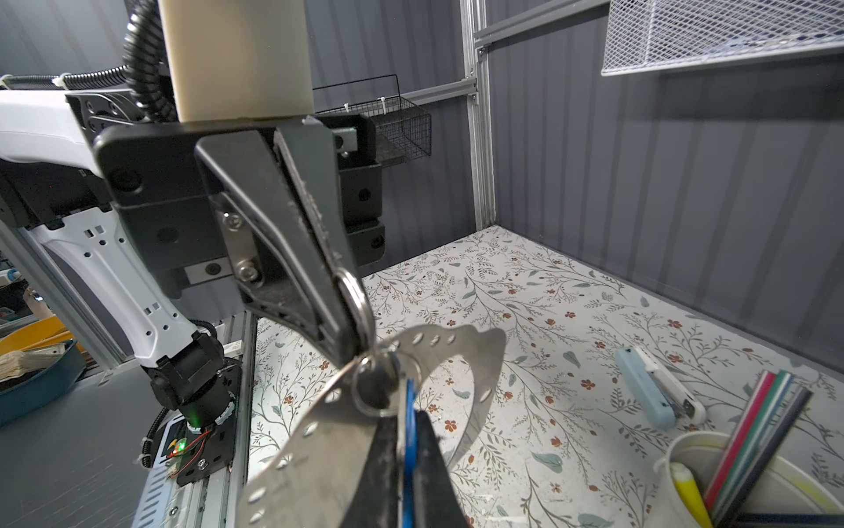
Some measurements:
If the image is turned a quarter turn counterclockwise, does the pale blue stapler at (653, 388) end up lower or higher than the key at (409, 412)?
higher
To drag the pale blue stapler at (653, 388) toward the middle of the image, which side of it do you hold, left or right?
left
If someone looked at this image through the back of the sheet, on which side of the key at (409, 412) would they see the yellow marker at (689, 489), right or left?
left
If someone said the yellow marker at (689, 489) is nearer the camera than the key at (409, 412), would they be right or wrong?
wrong
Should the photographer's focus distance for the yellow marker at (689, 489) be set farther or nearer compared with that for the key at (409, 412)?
farther
